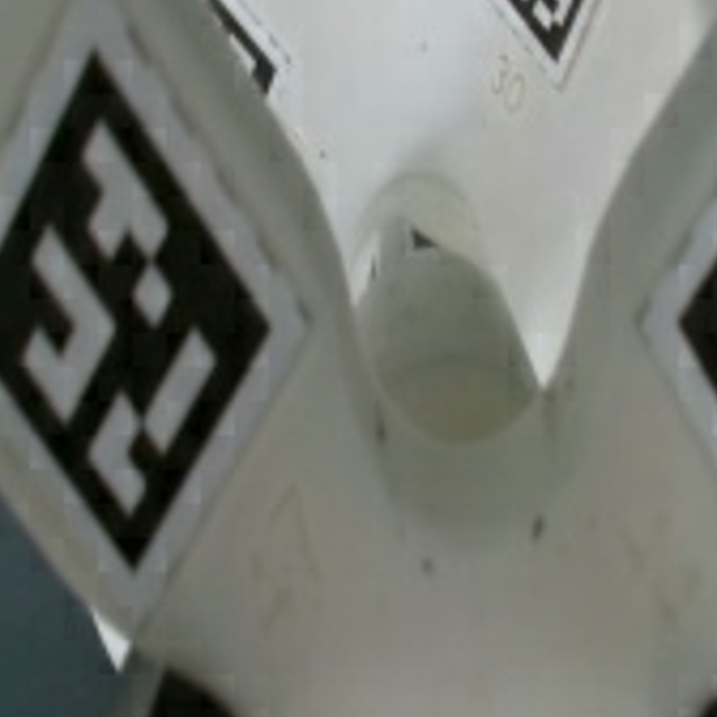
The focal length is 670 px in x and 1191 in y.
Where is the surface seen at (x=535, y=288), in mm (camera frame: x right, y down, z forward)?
(51, -11, 191)

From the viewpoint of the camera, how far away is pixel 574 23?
0.178 meters

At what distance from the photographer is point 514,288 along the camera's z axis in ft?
0.628

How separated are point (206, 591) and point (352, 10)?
0.431 feet

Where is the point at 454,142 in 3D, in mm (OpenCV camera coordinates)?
(27, -34, 185)

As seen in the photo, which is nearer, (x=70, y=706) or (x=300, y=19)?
(x=300, y=19)

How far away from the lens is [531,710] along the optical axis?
0.069 meters

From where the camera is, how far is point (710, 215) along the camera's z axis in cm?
5.4

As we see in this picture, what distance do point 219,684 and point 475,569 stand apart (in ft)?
0.086

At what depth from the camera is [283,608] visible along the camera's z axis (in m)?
0.067

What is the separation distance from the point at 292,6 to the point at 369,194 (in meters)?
0.035

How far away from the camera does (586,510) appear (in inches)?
2.49

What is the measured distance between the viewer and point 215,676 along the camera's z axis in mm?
69

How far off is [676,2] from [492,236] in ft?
0.198

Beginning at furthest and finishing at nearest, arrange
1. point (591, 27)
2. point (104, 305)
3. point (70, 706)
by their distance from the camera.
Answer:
point (70, 706) > point (591, 27) > point (104, 305)

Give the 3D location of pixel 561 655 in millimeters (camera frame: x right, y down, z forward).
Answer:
(21, 17, 68)

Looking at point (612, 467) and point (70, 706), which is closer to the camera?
point (612, 467)

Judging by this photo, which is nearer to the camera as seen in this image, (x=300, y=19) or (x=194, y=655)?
(x=194, y=655)

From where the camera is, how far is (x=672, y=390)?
0.058m

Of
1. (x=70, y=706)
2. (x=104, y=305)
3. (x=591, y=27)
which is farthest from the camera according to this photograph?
(x=70, y=706)

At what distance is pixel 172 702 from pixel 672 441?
0.050 meters

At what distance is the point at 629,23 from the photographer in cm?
17.7
